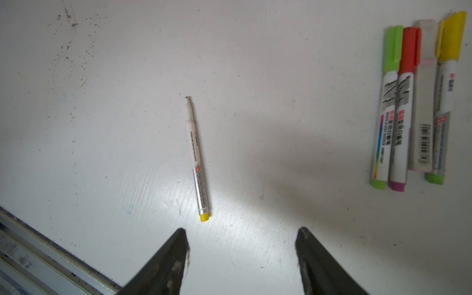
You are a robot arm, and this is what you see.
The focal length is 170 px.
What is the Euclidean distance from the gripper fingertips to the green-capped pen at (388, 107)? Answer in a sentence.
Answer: From the fingertips, the distance to the green-capped pen at (388, 107) comes to 17.7 centimeters.
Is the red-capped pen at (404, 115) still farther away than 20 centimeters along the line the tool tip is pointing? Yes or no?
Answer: no
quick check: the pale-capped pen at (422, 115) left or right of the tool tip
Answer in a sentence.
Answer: For alignment with the pale-capped pen at (422, 115), the direction of travel is right.
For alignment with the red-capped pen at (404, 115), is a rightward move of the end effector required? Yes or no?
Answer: yes
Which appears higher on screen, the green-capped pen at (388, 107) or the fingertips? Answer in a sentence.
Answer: The green-capped pen at (388, 107) is higher in the image.
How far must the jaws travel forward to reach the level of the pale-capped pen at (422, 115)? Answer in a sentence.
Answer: Measured along the approach axis, the fingertips are short of the pale-capped pen at (422, 115) by 8.9 centimeters.
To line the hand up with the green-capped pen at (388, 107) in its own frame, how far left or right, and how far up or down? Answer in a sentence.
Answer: The alignment correction needed for the green-capped pen at (388, 107) in gripper coordinates is 14.2 centimeters to the right and 4.7 centimeters up.
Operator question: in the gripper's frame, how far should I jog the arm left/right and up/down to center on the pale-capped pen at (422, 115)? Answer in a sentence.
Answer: The in-plane displacement from the gripper axis to the pale-capped pen at (422, 115) amounts to 17.1 centimeters to the right and 4.2 centimeters up.
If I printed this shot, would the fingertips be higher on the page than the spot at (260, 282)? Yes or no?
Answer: Yes.
